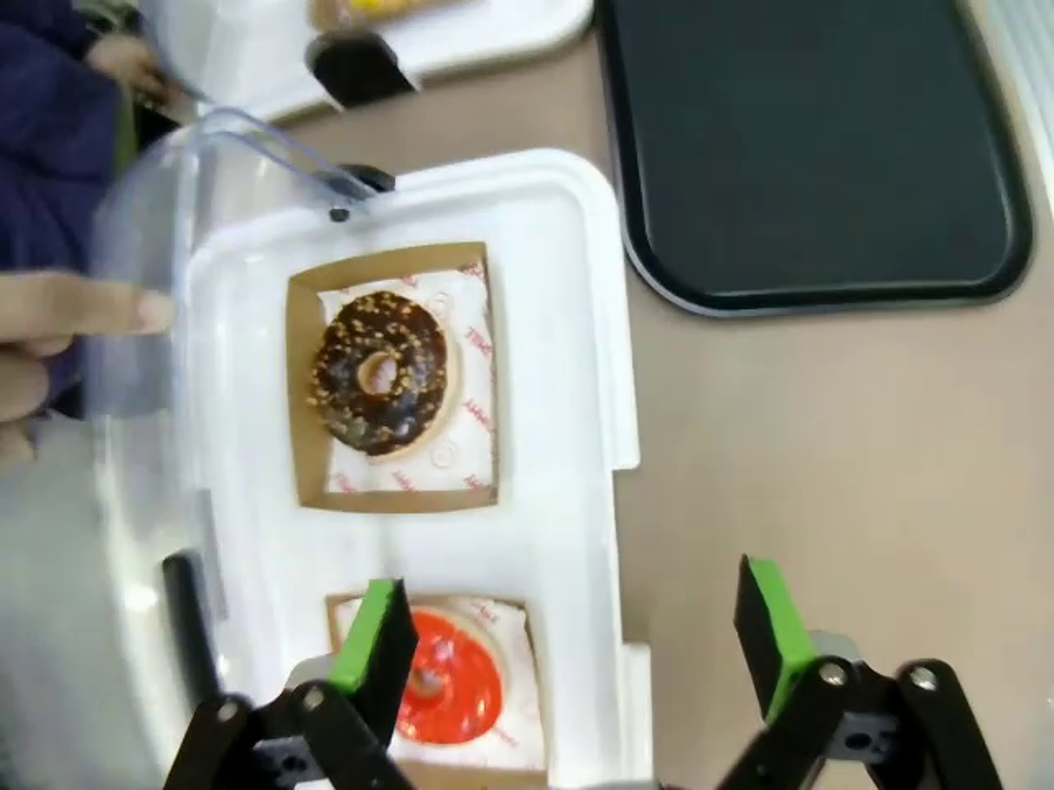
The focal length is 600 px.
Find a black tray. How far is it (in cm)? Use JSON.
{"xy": [817, 157], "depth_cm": 30.4}
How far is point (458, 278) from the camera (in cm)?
34.4
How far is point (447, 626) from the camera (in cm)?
32.0
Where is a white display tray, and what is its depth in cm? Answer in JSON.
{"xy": [539, 550], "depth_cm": 33.5}
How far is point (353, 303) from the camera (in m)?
0.339
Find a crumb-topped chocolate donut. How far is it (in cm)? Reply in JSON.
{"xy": [379, 371], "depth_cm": 33.6}
